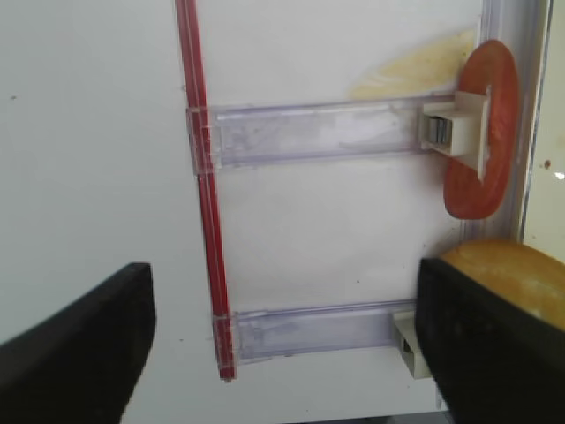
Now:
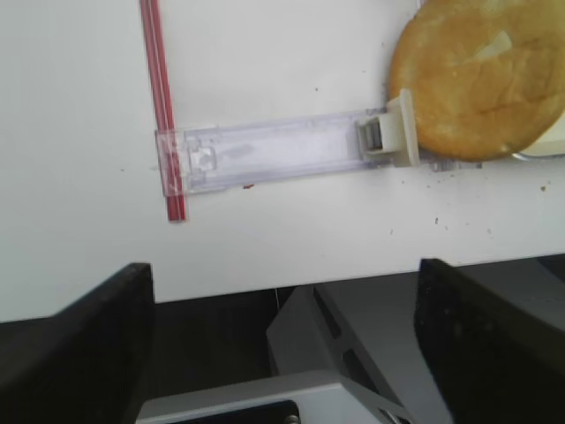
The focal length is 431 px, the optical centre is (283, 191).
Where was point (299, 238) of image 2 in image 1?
[330, 392]
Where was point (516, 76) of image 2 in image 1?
hidden
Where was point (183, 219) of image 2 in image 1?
[232, 377]
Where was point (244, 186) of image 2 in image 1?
[286, 355]
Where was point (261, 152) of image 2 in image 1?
[303, 330]
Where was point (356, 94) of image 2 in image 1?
[393, 286]
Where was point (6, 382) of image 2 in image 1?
on the gripper
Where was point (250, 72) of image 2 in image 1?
[299, 267]
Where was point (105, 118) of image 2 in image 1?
[167, 303]
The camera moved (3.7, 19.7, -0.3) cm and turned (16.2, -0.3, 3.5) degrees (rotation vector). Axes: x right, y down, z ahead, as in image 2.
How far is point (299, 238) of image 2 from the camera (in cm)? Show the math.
Same point in image 1: (330, 392)
Lens distortion: small
Without the rotation = (330, 392) rotated by (-16.2, 0.3, -3.5) degrees = (361, 564)
Disparity in y = 564 − 238 = 326 px
Pixels from centre = 564 − 191 = 373 px
Depth = (focal length × move down − pixels from centre × move ahead) ÷ disparity = (431 × 19.7 − 373 × (-0.3)) ÷ 326 = (8490.7 − (-111.9)) ÷ 326 = 8602.6 ÷ 326 = 26.4 cm
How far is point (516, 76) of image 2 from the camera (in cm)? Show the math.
Same point in image 1: hidden, so can't triangulate
Estimated depth ≈ 21.0 cm
